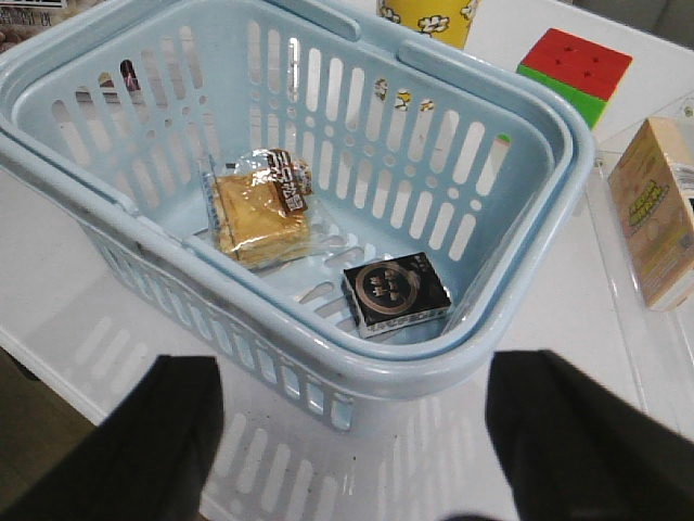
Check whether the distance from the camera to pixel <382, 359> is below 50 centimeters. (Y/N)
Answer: Y
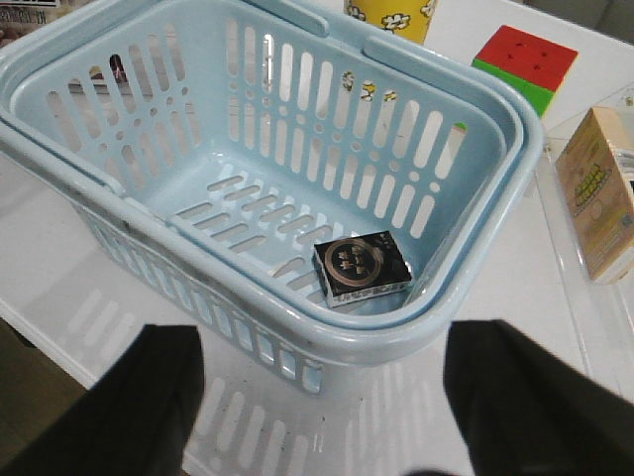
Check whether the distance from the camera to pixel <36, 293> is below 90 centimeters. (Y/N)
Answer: Y
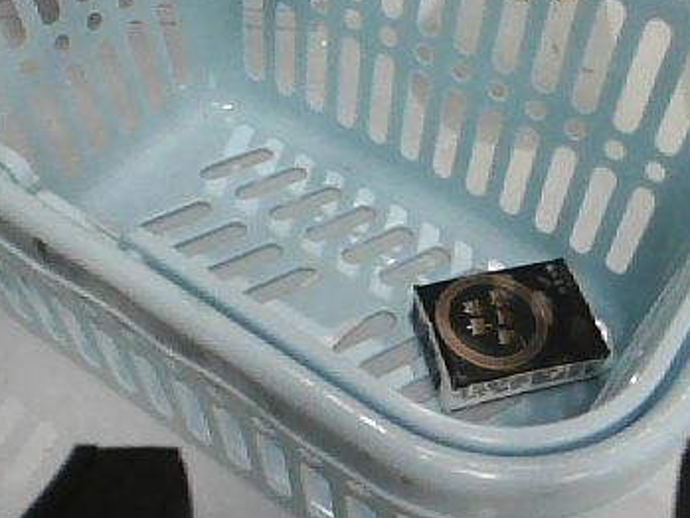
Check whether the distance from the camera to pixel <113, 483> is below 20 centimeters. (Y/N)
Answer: Y
